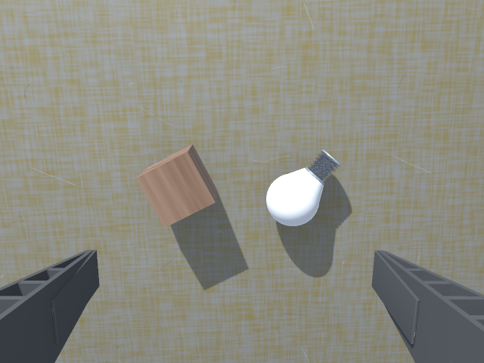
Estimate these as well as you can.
- the bulb located at <299, 192> lateral offset from the fingertips: right: 4.0 cm
- Wrist image vertical direction from the gripper axis for the point at <383, 147>: up
- the bulb located at <299, 192> along-axis offset from the gripper tips: 11.0 cm
- closer to gripper tips (the point at <38, 246>, the block located at <178, 186>): the block located at <178, 186>
- jaws-to-point at <154, 97> translation: left: 5.4 cm, up: 5.7 cm and forward: 14.1 cm
